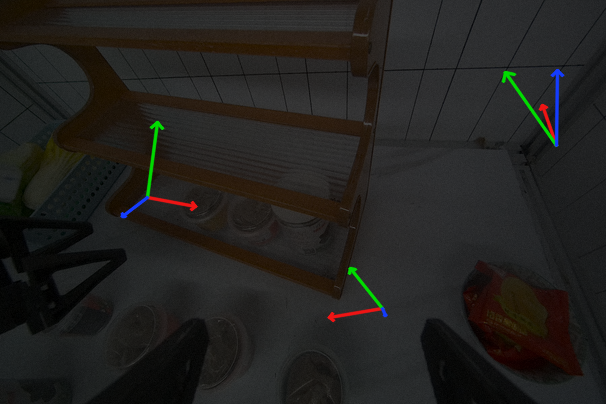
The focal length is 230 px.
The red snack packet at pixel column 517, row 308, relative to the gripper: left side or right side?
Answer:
Right.
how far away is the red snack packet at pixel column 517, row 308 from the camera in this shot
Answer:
251 millimetres.
